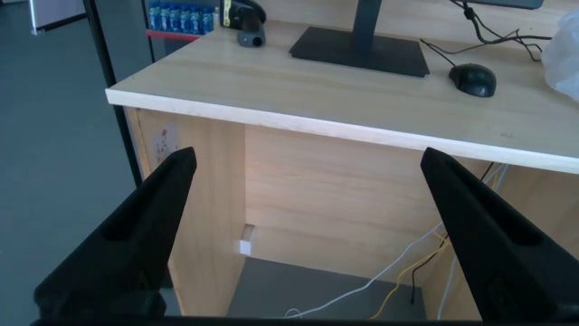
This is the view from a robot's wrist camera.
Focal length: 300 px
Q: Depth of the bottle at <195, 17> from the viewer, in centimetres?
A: 132.3 cm.
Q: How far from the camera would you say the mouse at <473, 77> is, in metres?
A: 0.415 m.
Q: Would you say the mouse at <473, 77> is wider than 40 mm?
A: Yes.
